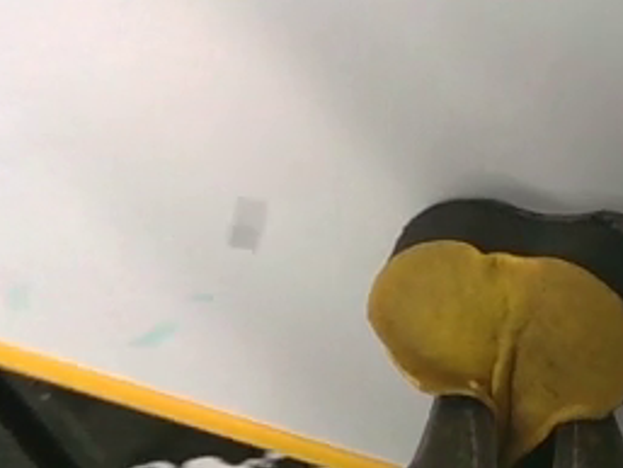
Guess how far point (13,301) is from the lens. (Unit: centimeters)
18.5 centimeters from the camera.
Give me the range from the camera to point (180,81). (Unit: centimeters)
Point (180,81) sits about 15.0 centimeters away.
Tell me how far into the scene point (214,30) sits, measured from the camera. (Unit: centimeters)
I'd estimate 14.5 centimeters.
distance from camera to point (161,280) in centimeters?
Roughly 17.1 centimeters.
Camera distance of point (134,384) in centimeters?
18.7 centimeters, roughly.
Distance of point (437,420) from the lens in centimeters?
12.3 centimeters from the camera.
